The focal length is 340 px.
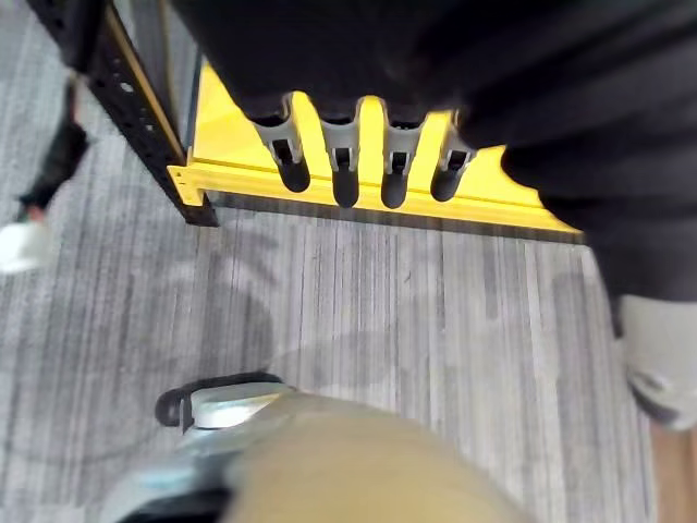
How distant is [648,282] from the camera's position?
2.80 inches

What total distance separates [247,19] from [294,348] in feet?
1.992

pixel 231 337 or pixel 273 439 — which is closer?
pixel 273 439

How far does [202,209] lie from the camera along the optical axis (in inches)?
21.55

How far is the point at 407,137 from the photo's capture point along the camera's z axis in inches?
4.98

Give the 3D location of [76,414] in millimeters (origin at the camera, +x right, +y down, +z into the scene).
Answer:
(-434, 208, 528)

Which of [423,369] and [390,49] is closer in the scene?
[390,49]

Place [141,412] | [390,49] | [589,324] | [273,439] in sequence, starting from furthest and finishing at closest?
[589,324] > [141,412] > [273,439] > [390,49]

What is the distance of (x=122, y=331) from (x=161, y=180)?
28.4 cm

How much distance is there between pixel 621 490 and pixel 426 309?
1.937 ft

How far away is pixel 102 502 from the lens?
51.6 cm

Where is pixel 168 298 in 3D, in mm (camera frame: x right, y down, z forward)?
(-328, 30, 595)

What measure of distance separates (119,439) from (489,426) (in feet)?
2.195

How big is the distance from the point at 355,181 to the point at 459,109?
0.119 m

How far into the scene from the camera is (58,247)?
1.881 ft

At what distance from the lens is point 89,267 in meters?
0.577

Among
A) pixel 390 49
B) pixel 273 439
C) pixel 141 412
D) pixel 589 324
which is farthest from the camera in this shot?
pixel 589 324

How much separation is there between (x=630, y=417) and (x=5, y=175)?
4.524 feet

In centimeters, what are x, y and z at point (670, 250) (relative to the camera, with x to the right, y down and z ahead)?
(5.9, -0.6, 6.4)

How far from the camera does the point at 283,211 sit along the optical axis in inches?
27.04

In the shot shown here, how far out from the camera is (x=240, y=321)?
616 mm

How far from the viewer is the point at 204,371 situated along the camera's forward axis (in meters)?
0.585
